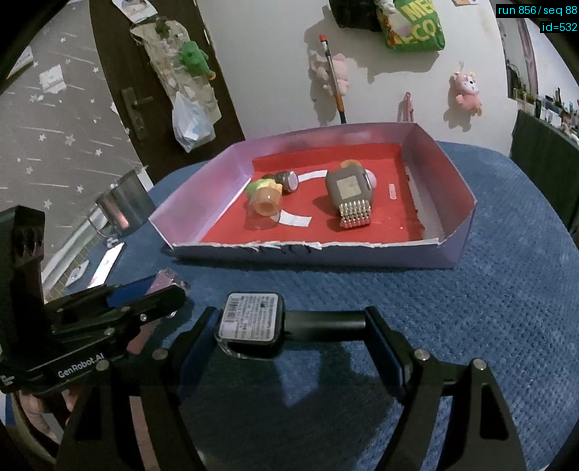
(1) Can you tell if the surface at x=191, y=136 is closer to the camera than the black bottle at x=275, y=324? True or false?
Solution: False
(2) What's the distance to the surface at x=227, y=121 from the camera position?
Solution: ~118.6 centimetres
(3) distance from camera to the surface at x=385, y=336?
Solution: ~8.4 centimetres
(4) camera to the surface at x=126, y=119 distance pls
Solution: ~59.0 centimetres
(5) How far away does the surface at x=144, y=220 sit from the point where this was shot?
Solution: ~40.4 centimetres
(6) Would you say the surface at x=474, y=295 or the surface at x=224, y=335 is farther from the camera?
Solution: The surface at x=474, y=295
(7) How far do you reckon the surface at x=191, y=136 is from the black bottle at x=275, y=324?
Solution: ~100.2 centimetres
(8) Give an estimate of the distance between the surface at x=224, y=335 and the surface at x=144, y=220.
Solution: ~43.2 centimetres
